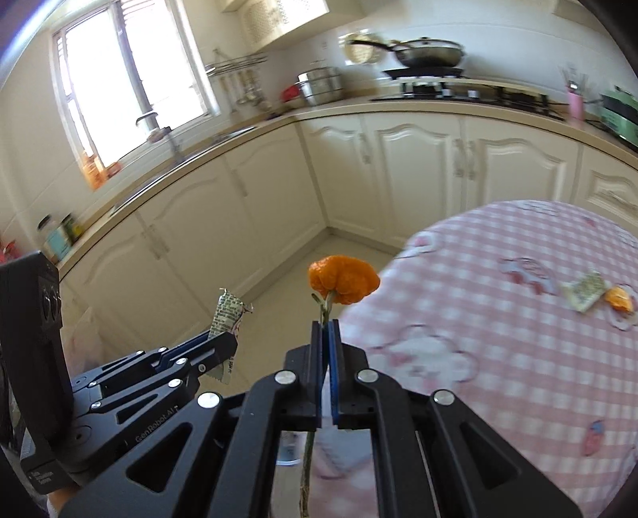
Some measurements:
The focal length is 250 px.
Who is nearer to the camera, pixel (284, 91) or pixel (404, 446)?
A. pixel (284, 91)
B. pixel (404, 446)
B

Who is nearer to the camera, pixel (489, 185) or pixel (510, 218)?
A. pixel (510, 218)
B. pixel (489, 185)
A

Who is nearer to the camera, pixel (367, 419) or pixel (246, 180)?
A. pixel (246, 180)
B. pixel (367, 419)
B

What is the depth value of pixel (298, 269)?
A. 665 millimeters
B. 1376 millimeters
B

I want to know how far pixel (298, 269) is from pixel (489, 185).
A. 2102 millimeters
B. 519 millimeters
C. 1044 millimeters
D. 4231 millimeters
C

